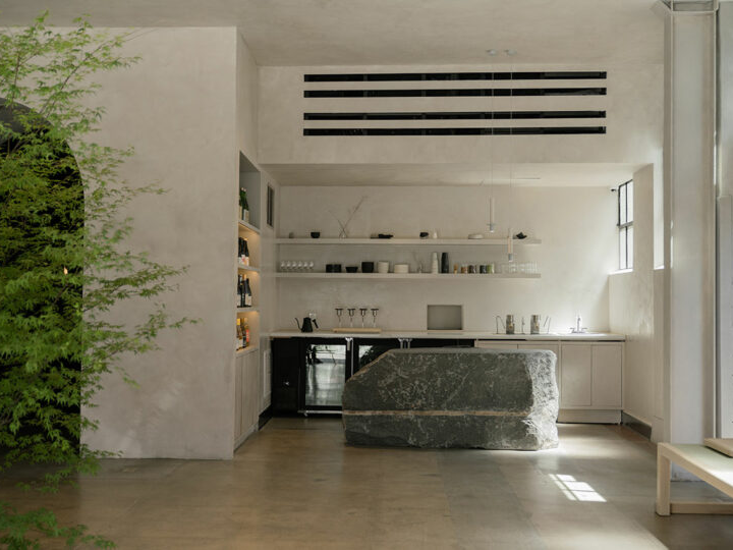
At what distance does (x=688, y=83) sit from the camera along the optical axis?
5462mm

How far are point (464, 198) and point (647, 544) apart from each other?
17.8ft

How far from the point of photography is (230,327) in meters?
6.05

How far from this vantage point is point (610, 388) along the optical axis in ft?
25.5

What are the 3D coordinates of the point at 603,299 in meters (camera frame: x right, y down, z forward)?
(2.83, 0.30, 8.68)

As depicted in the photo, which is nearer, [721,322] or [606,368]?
[721,322]

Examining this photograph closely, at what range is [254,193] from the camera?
7364 millimetres

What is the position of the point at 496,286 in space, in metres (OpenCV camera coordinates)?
(1.58, 0.14, 8.79)

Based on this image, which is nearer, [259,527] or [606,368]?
[259,527]

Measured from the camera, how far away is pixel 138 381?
6.04m

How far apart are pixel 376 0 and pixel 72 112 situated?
2.49 meters

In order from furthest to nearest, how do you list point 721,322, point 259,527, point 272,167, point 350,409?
point 272,167, point 350,409, point 721,322, point 259,527

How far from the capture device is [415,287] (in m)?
8.85

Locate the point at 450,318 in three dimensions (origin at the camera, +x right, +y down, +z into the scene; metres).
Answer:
(1.03, 0.53, 8.87)

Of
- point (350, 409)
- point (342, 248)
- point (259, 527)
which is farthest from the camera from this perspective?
point (342, 248)

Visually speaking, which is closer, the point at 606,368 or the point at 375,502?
the point at 375,502

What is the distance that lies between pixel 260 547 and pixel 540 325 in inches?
220

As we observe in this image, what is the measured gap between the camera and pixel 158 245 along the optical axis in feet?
20.0

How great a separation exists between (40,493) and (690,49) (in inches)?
223

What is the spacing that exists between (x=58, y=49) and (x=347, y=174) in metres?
4.56

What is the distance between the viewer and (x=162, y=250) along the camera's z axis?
240 inches

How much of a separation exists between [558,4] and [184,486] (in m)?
4.61

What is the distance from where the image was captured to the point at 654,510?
4.62 m
